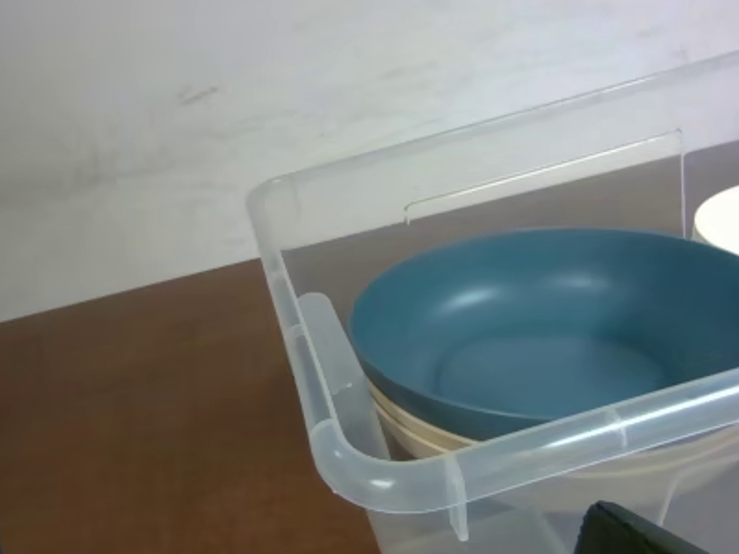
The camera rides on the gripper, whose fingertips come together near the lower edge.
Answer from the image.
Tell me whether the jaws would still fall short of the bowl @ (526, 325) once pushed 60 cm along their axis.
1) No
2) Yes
1

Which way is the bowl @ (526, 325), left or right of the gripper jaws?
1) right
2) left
1

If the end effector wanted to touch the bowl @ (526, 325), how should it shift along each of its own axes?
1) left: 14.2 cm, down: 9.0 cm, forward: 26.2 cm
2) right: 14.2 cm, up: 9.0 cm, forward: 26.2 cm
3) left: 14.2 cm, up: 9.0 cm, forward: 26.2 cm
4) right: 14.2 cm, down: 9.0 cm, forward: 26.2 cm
4

